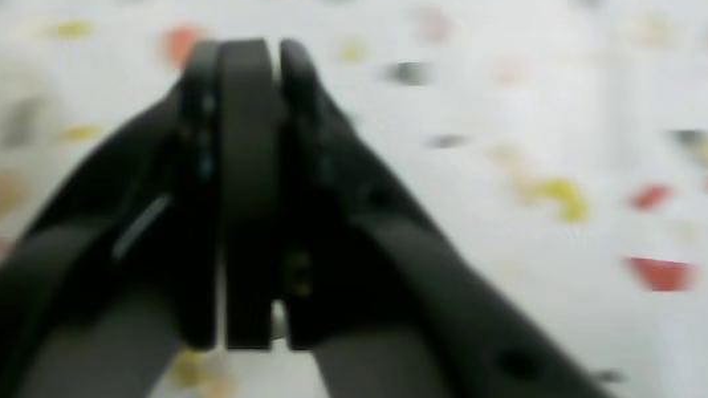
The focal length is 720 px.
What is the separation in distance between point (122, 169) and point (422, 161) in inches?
4.54

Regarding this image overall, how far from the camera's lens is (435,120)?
19.5cm

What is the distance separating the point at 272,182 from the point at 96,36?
0.406 feet

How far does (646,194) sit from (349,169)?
0.409 ft

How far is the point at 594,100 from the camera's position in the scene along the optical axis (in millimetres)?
197

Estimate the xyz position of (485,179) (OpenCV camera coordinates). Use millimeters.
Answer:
(33, -6, 194)

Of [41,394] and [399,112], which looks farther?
[399,112]

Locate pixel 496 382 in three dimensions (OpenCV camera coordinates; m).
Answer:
(0.012, 0.015, 0.065)

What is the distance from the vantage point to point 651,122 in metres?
0.20

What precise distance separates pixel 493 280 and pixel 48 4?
14.3 centimetres

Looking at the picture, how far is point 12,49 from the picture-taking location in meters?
0.19

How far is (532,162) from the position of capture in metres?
0.19

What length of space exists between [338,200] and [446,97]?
114 millimetres

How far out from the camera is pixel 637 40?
199 mm

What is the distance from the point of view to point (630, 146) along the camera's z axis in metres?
0.20

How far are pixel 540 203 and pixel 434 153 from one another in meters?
0.03

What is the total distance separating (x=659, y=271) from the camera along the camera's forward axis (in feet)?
0.63

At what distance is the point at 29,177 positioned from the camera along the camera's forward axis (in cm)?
18.7

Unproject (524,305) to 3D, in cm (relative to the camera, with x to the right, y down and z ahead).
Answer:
(4.1, 2.6, 19.0)
